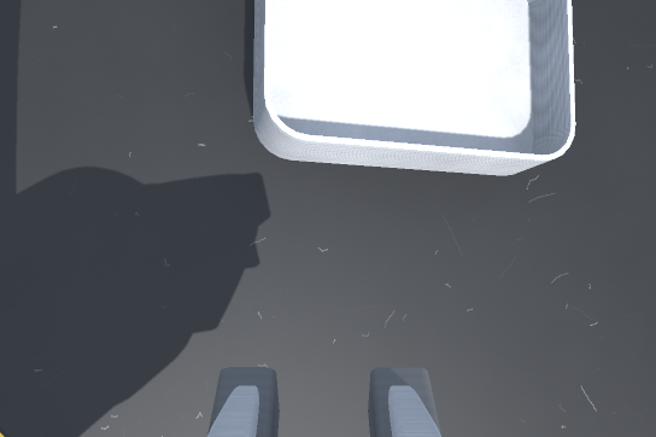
Laterally, the tray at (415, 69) lies away from the gripper tips by 41 mm right.
From the fingertips, the distance to the point at (147, 382) comes to 111 mm.
Projected onto the approach axis, the distance from the fingertips to the tray comes to 165 mm.
From the fingertips, the distance to the point at (152, 291) comes to 112 mm.
